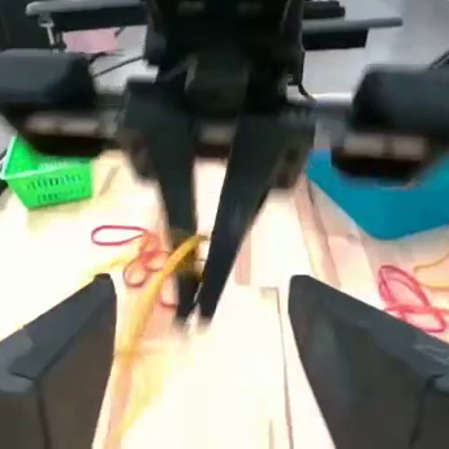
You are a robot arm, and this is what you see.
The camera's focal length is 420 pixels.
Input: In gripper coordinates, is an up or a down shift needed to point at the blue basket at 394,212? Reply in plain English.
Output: Move down.
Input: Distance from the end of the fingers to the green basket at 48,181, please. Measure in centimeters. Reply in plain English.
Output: The gap is 43.9cm.
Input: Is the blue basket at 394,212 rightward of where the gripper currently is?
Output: Yes.
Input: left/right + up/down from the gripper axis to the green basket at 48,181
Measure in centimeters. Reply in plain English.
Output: Go 15.5cm left and 7.8cm down.
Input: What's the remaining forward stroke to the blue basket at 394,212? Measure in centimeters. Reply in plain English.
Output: It's 28.3cm.
